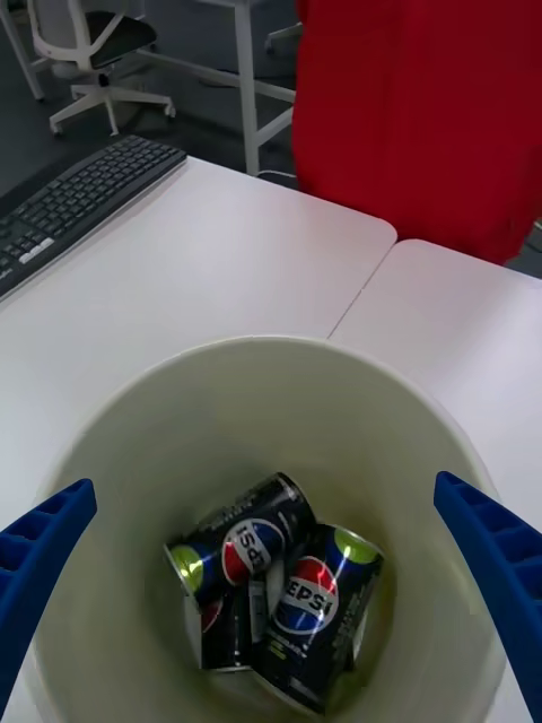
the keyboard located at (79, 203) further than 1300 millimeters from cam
Nope.
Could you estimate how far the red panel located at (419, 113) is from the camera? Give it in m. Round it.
Around 0.55 meters.
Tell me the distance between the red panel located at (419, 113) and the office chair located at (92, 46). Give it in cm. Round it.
Around 222 centimeters.
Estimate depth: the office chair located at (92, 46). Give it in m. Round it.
Around 2.10 meters.
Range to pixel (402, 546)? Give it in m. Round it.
Around 0.28 meters.
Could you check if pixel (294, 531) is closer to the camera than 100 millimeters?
Nope.
